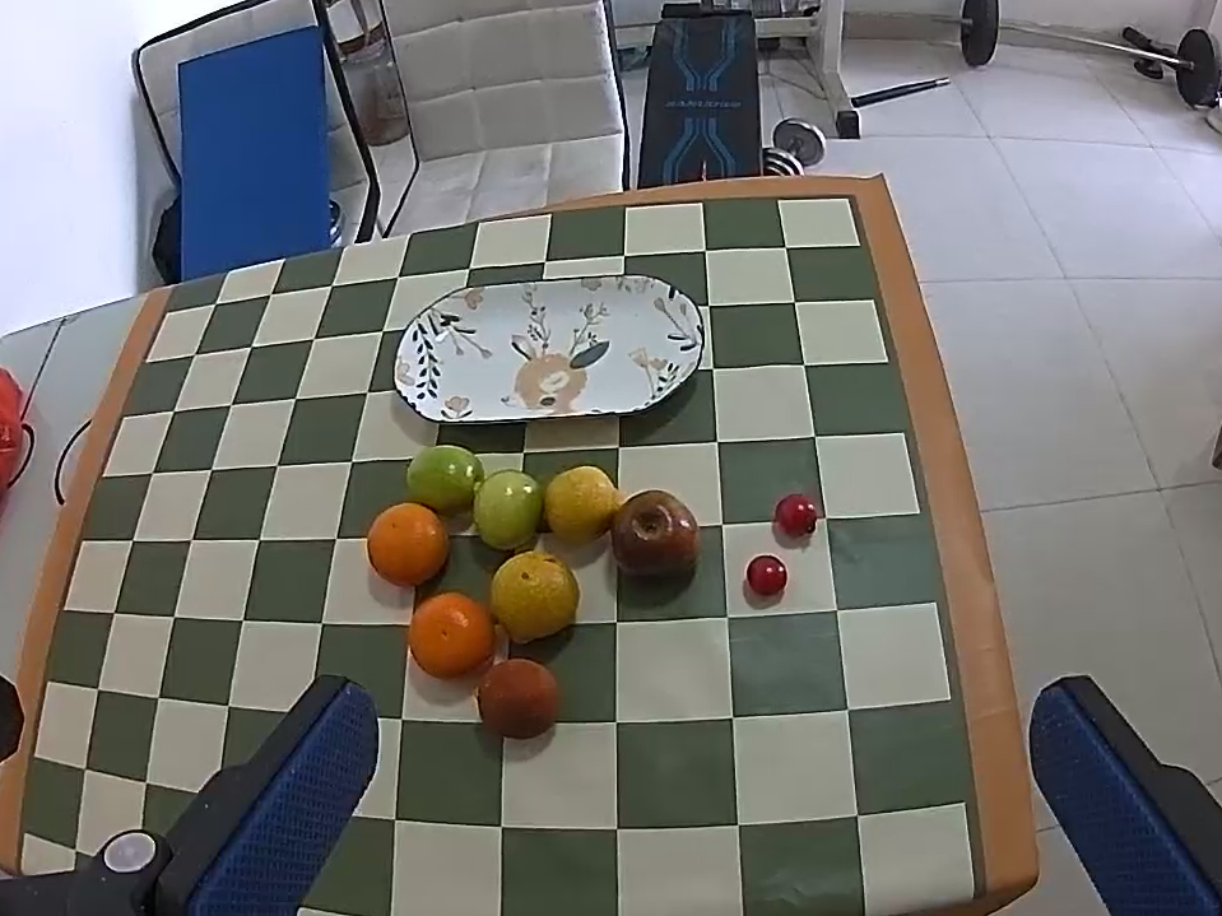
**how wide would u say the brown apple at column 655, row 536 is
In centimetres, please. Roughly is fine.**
6 cm

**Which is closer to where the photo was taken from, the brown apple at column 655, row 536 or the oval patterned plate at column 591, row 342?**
the brown apple

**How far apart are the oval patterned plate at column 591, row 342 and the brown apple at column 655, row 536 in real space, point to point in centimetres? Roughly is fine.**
24 cm

